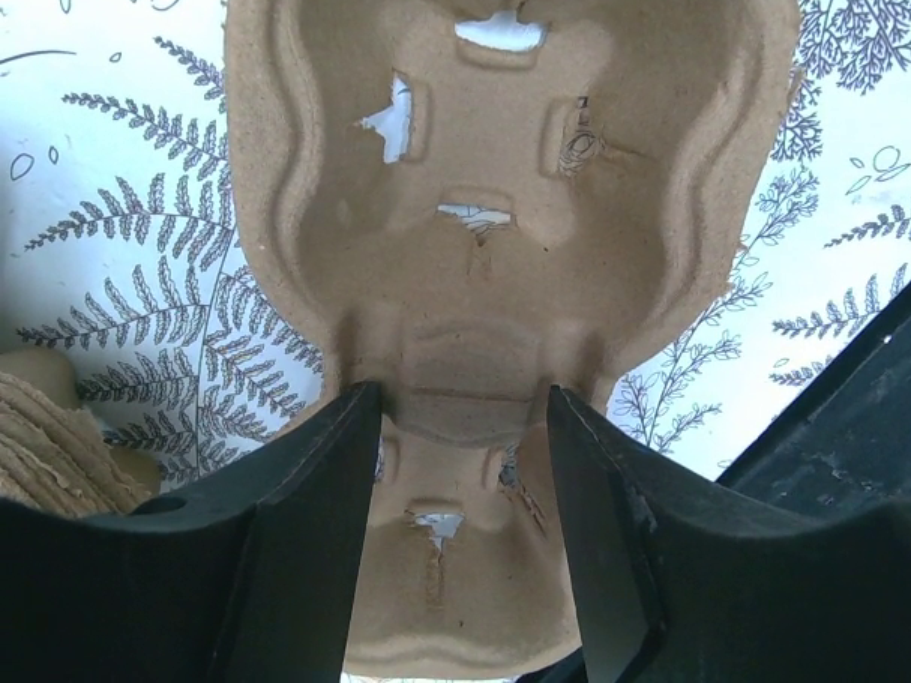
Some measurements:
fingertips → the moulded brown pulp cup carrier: 8.8 cm
